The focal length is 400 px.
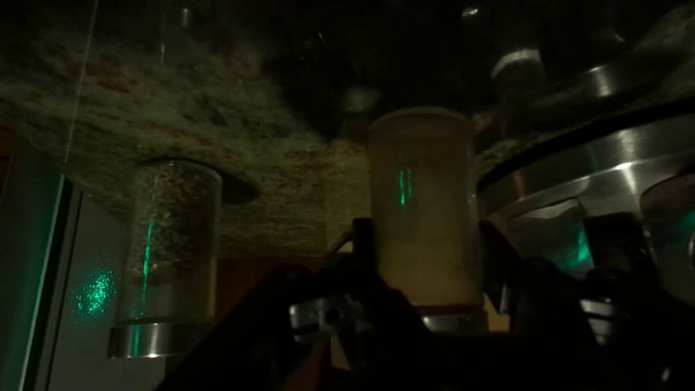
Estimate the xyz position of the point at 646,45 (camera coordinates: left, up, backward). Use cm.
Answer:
(-10.2, 5.2, -13.8)

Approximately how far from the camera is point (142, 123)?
15.9 centimetres

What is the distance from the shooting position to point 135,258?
0.176 meters

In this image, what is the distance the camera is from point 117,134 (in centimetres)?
16.7

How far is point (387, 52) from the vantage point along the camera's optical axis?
130mm

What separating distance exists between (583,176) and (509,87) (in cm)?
5.9

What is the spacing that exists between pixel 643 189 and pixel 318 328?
6.82 inches

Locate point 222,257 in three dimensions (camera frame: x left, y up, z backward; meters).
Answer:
(0.132, -0.063, -0.413)

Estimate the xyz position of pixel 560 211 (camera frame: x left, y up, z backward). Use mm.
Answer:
(-111, -8, -210)

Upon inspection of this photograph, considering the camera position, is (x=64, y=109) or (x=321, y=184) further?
(x=321, y=184)

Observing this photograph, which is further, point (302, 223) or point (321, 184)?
point (302, 223)

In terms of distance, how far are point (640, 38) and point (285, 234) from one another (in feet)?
0.889

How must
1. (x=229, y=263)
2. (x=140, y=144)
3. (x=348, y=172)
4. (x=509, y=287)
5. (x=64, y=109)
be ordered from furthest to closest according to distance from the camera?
(x=229, y=263), (x=348, y=172), (x=140, y=144), (x=64, y=109), (x=509, y=287)

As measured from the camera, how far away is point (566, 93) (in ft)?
0.529

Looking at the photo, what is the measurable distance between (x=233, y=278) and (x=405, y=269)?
0.323m

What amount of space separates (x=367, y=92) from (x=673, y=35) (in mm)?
104

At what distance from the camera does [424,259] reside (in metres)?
0.135

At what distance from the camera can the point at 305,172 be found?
217 millimetres

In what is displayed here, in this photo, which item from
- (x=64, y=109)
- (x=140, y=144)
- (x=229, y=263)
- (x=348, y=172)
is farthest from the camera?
(x=229, y=263)

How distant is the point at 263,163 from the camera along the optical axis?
0.202 m

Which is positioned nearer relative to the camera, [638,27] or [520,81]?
[638,27]

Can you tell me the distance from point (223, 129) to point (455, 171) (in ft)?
0.316

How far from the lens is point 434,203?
0.448ft
